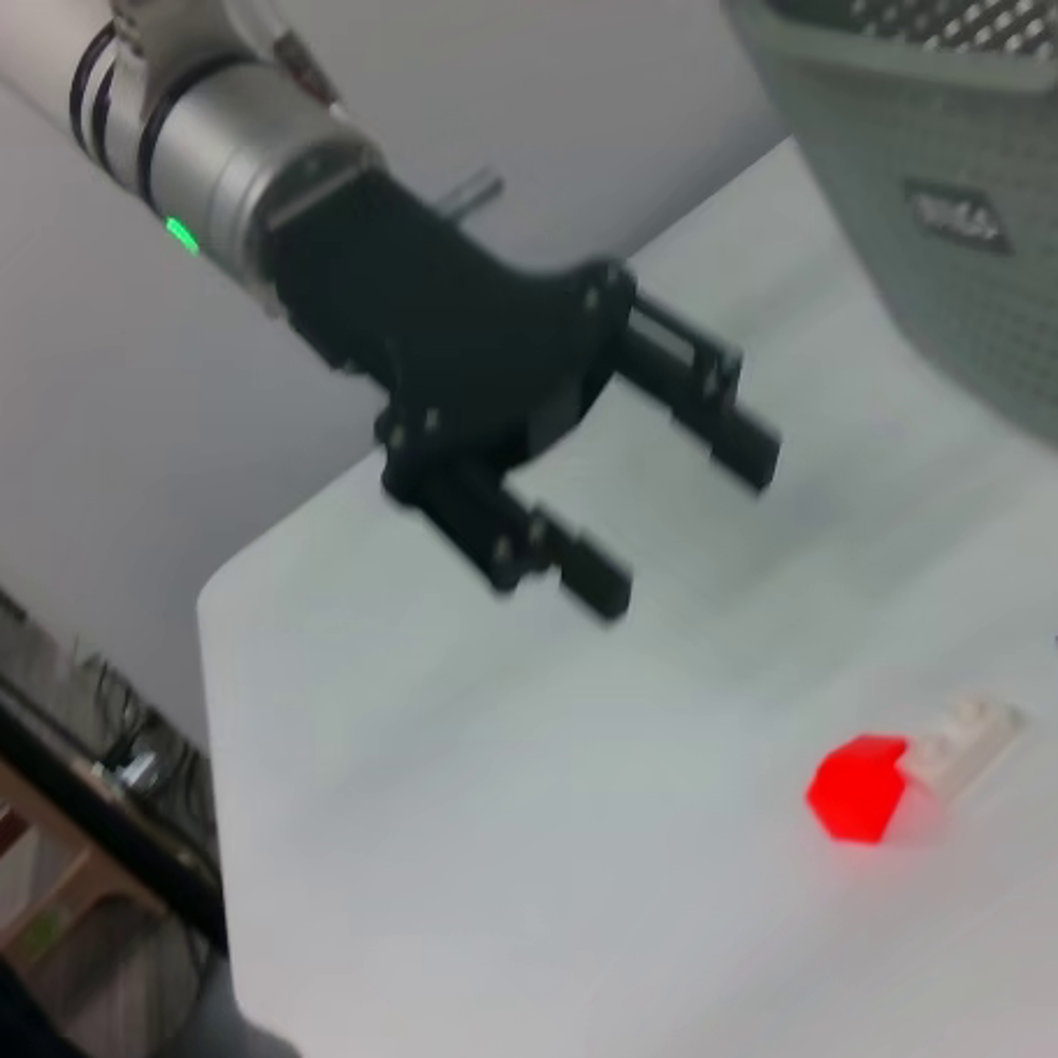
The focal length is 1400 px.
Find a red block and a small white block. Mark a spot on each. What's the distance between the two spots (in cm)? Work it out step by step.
Red block: pixel (857, 787), depth ~ 39.9 cm
Small white block: pixel (945, 762), depth ~ 39.3 cm
Gap across the image ~ 2.5 cm
Depth gap = 39.9 - 39.3 = 0.6 cm
Total distance = sqrt(gap across the image**2 + depth gap**2) = sqrt(2.5**2 + 0.6**2) = 2.6 cm
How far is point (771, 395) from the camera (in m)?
0.60
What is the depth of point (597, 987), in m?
0.41
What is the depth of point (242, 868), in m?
0.57
